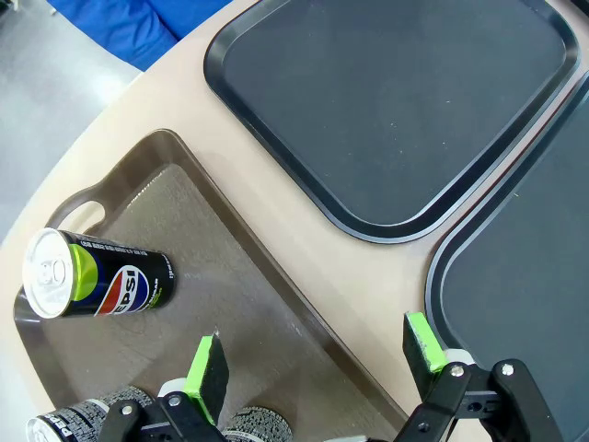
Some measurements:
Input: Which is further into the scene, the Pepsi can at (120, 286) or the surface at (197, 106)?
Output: The surface at (197, 106) is the farther one.
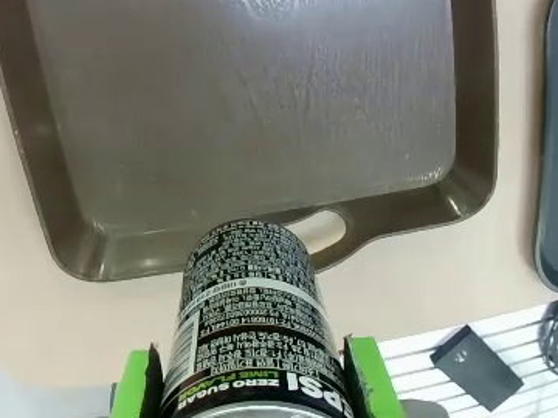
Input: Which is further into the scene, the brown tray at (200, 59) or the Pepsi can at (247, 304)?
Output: The brown tray is the farther one.
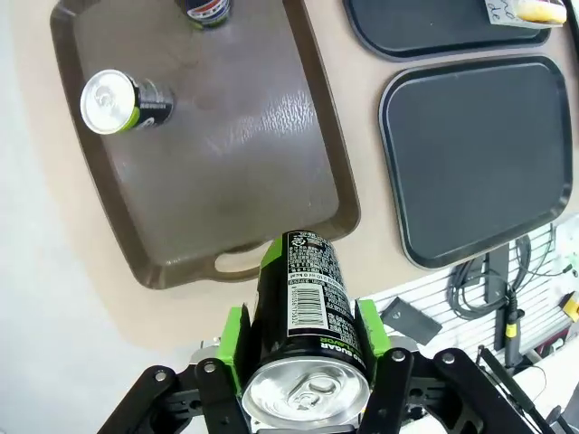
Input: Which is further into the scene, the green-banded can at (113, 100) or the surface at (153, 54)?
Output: The surface at (153, 54) is the farther one.
